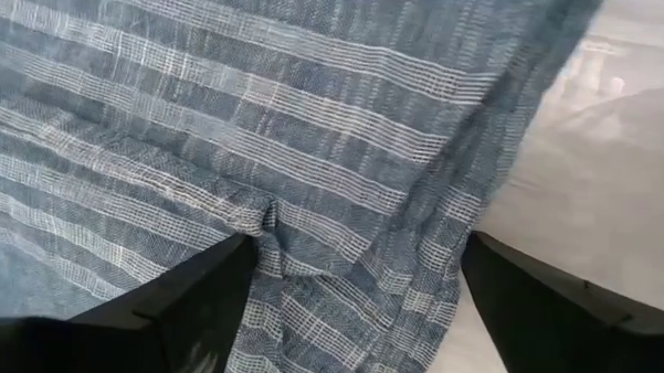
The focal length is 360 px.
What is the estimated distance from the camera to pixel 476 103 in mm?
91

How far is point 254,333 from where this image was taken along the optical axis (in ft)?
0.35

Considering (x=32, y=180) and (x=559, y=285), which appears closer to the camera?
(x=559, y=285)

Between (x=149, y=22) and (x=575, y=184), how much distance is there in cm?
13.4

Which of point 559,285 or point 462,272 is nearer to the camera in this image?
point 559,285

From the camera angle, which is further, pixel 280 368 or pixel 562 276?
pixel 280 368

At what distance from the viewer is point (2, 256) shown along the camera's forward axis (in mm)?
133

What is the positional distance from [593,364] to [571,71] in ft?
0.23

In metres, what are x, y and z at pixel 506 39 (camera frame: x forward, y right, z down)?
(0.088, 0.043, -0.036)

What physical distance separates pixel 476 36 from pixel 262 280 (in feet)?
0.29

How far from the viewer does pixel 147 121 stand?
11.7 centimetres

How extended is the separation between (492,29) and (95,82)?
0.406ft

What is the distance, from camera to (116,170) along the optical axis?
112 mm

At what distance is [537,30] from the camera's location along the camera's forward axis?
0.09 metres

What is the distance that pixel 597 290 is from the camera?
7.1 centimetres

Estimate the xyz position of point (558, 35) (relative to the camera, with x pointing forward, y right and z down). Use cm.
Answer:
(9.0, 5.7, -3.8)

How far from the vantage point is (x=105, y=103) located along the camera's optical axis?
0.393 feet

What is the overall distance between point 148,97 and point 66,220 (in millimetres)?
49

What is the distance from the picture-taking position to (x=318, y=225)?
0.10 metres

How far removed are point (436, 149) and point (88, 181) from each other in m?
0.11

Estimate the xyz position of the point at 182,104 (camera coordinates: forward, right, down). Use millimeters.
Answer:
(114, -48, -26)
